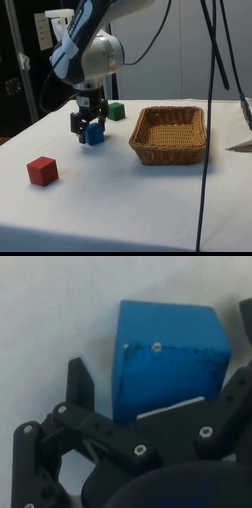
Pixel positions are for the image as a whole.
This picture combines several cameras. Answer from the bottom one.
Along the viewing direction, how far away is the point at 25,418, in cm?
28.8 centimetres.
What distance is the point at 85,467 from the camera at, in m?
0.312 metres.
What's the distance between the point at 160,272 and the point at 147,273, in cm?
0.6 centimetres.
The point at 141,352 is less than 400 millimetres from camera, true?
Yep.
